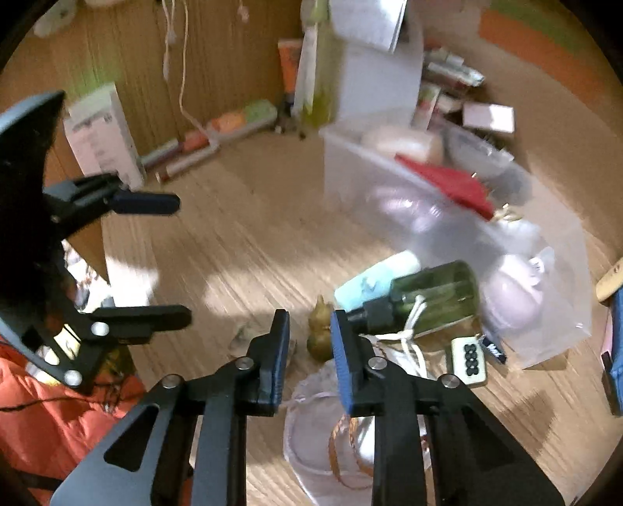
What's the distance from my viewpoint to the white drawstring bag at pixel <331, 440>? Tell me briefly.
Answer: It's roughly 4.1 inches from the lens.
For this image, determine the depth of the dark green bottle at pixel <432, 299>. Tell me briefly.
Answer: 5.0 inches or so.
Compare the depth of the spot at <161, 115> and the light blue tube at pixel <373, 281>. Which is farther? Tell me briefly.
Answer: The spot at <161, 115>, by depth.
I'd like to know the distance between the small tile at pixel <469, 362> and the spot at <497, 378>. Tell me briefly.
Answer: Roughly 1.8 inches in a straight line.
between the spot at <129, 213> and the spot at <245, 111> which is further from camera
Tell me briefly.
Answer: The spot at <245, 111>.
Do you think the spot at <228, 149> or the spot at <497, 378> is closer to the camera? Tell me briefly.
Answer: The spot at <497, 378> is nearer the lens.
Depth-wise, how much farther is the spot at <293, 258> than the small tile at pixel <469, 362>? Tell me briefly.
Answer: Depth difference is 2.6 inches.
